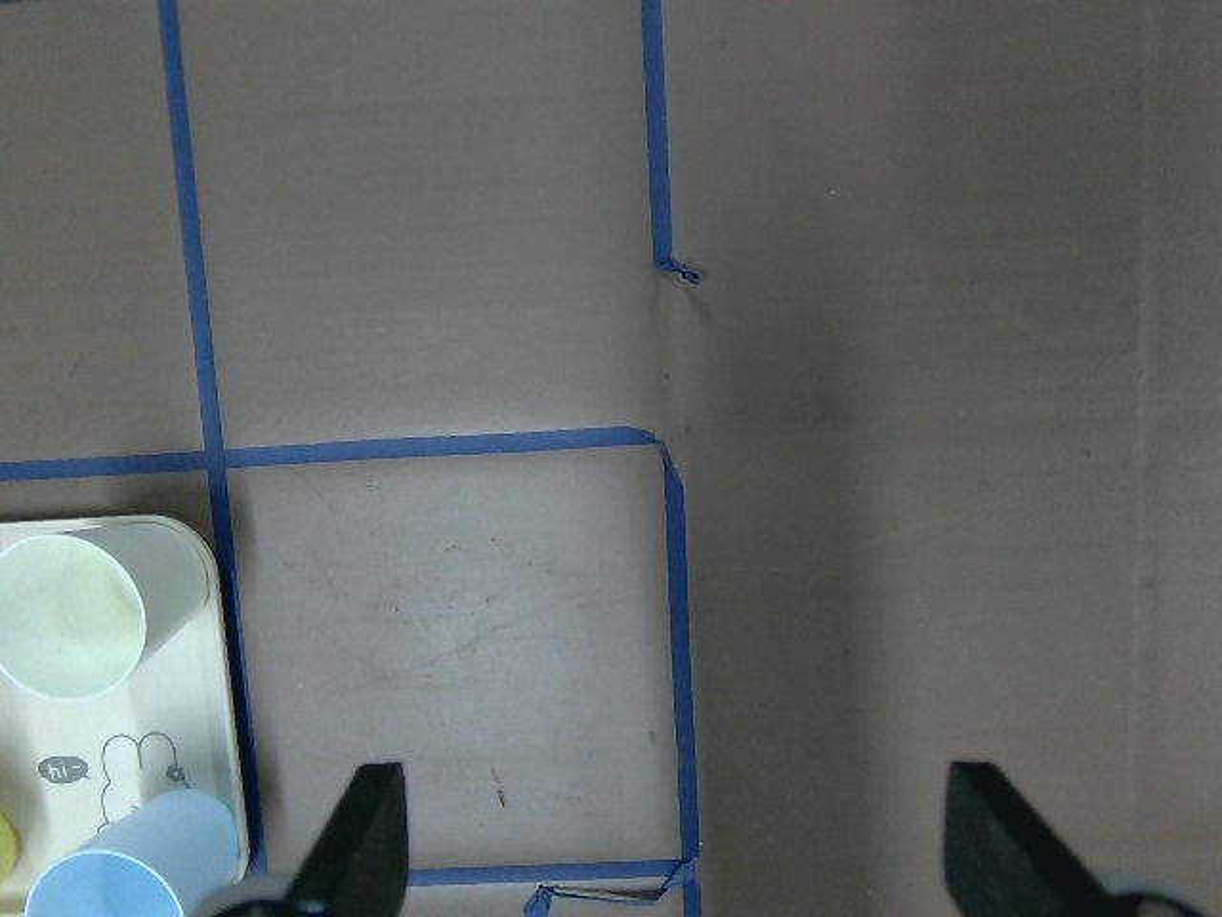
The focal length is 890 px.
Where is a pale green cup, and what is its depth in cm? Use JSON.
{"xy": [67, 614], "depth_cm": 43.9}
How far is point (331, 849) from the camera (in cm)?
11.7
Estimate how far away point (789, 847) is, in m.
0.48
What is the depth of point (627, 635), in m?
0.47
